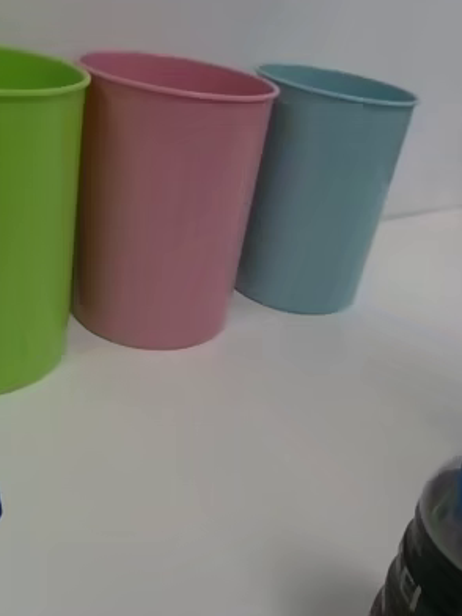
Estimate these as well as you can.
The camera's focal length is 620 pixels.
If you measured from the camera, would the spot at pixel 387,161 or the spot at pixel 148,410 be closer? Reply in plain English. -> Checking the spot at pixel 387,161 against the spot at pixel 148,410, the one with less depth is the spot at pixel 148,410.
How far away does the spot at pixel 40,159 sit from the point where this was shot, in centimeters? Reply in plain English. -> The distance between the lens and the spot at pixel 40,159 is 39.0 centimeters.
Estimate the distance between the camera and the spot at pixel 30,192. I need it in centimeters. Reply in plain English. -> The distance between the lens and the spot at pixel 30,192 is 39.6 centimeters.
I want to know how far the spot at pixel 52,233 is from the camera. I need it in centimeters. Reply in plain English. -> The depth of the spot at pixel 52,233 is 42.8 centimeters.
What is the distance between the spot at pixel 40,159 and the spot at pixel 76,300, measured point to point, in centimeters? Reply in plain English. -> The spot at pixel 40,159 and the spot at pixel 76,300 sit about 19.6 centimeters from each other.
